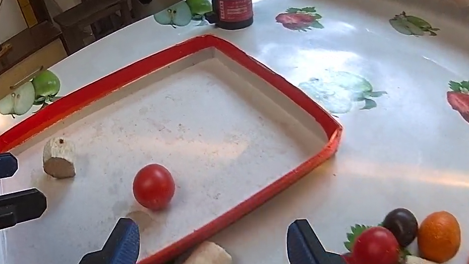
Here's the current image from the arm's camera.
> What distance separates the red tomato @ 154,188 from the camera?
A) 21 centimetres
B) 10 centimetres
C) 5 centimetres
A
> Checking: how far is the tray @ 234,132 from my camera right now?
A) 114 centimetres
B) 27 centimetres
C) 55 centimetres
B
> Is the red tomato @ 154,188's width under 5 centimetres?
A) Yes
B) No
A
